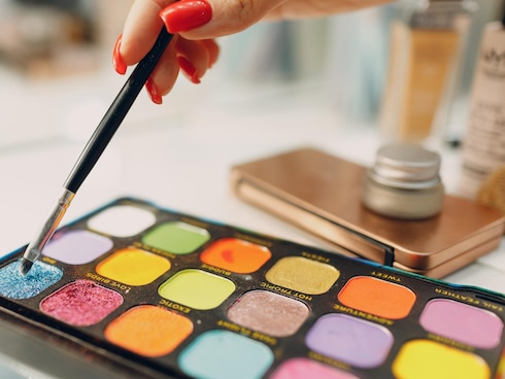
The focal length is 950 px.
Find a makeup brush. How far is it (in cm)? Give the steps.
Location: (96, 146)
Endpoints: (22, 272), (166, 31)
Apparent size = sqrt((166 - 22)^2 + (272 - 31)^2) = 281 px
True size: about 10.6 cm
Depth = focal length * true size / apparent size = 950 * 10.6 / 281 = 35.8 cm
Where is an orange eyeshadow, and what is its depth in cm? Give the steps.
Location: (148, 331)
Endpoints: (104, 332), (193, 330)
Apparent size = sqrt((193 - 104)^2 + (332 - 330)^2) = 89 px
True size: about 3.0 cm
Depth = focal length * true size / apparent size = 950 * 3.0 / 89 = 32.0 cm
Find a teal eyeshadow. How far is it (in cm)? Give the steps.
Location: (226, 360)
Endpoints: (179, 356), (271, 364)
Apparent size = sqrt((271 - 179)^2 + (364 - 356)^2) = 92 px
True size: about 3.0 cm
Depth = focal length * true size / apparent size = 950 * 3.0 / 92 = 31.0 cm
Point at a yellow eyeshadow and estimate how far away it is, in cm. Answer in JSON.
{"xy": [442, 372], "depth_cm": 30.2}
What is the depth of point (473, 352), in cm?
30.9
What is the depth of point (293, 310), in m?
0.333
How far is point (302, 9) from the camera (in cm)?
45.5
